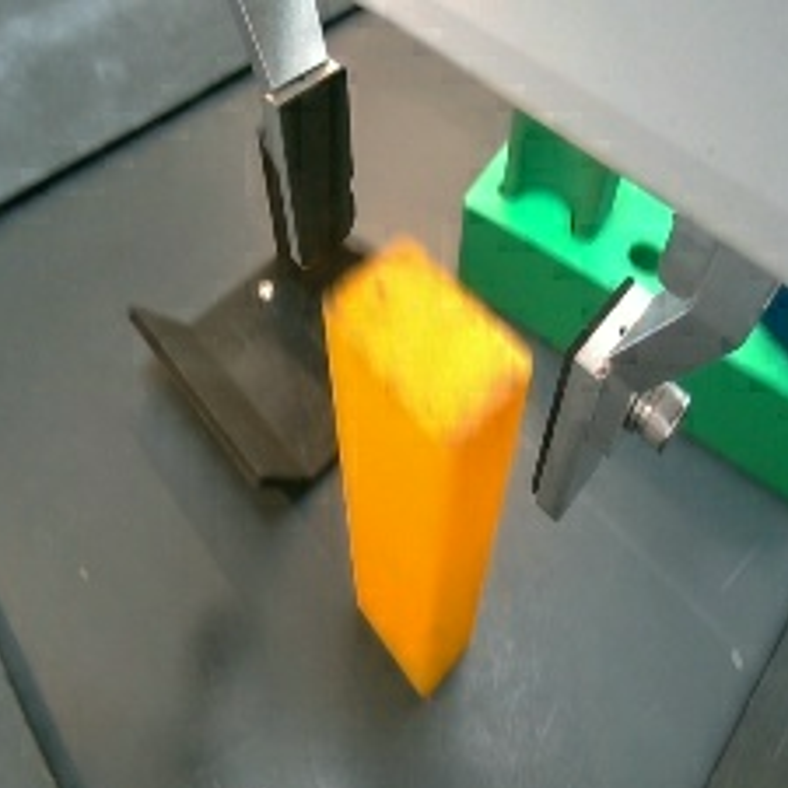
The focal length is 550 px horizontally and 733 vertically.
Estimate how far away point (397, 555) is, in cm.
18.7
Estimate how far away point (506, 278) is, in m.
0.335
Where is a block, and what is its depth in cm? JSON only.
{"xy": [429, 386], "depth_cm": 13.4}
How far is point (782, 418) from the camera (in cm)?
27.2
